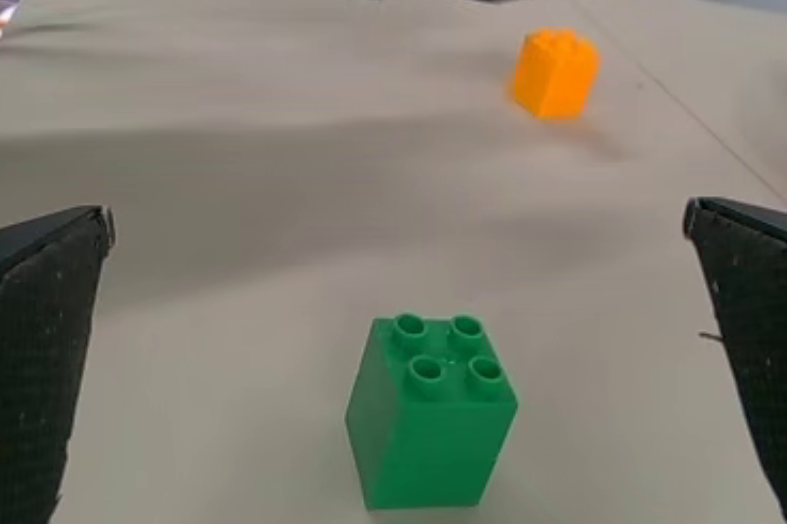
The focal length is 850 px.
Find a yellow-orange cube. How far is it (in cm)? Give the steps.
Pixel: (557, 71)
Edges: (541, 118), (570, 31)
Apparent size = √((570 − 541)² + (118 − 31)²) = 92 px
Actual size ≈ 5.3 cm
Distance from the camera = focal length × actual size / apparent size = 850 × 5.3 / 92 = 49.0 cm
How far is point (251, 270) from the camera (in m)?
0.302
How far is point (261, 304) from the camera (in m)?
0.286
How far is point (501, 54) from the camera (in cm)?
55.5
